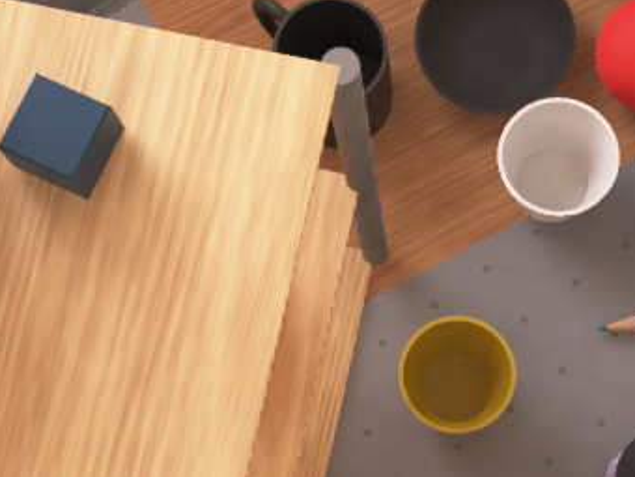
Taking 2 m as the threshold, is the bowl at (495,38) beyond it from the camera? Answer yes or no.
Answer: No
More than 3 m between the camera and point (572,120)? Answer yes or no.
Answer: No
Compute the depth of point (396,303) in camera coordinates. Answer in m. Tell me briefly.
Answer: Maybe 1.26 m.
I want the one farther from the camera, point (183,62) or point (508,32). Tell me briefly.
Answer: Point (508,32), I'd say.
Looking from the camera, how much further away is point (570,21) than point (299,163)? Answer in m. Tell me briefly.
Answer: Just about 0.43 m.
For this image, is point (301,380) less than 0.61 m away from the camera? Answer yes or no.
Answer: No
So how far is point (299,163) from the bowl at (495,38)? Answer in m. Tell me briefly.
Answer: Somewhere around 0.49 m.
